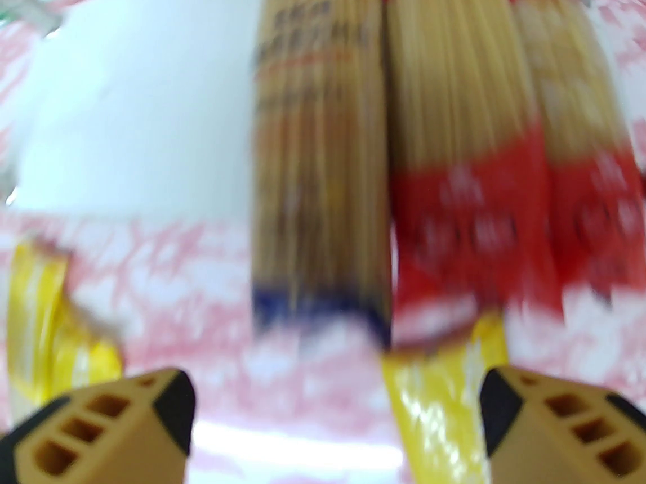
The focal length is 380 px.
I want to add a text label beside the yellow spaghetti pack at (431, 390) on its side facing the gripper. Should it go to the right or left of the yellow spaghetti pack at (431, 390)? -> left
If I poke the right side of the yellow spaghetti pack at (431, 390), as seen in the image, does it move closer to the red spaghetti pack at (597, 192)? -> no
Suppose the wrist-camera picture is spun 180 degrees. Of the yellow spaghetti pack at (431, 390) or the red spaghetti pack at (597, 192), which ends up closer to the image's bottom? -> the red spaghetti pack
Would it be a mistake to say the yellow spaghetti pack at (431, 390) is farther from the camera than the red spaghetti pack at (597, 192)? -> no
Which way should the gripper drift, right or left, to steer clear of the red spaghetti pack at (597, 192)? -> left
